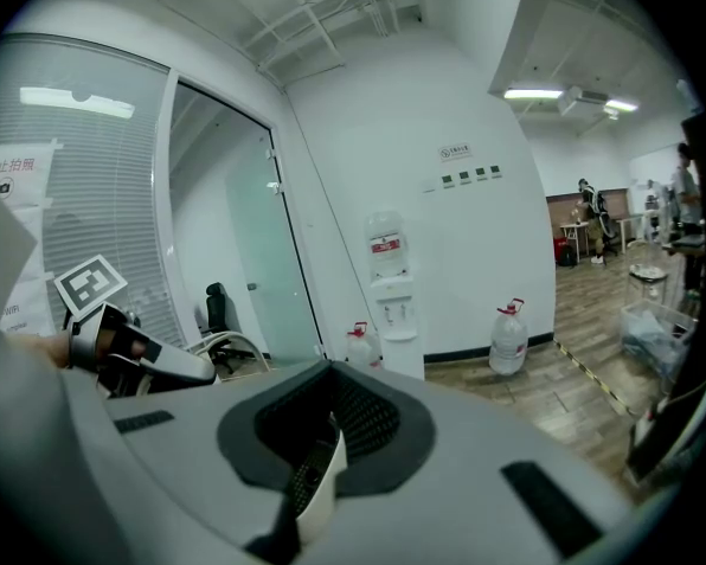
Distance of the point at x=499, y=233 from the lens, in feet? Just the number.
3.5

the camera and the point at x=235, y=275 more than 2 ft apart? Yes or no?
Yes

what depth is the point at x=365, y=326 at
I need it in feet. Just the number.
4.5

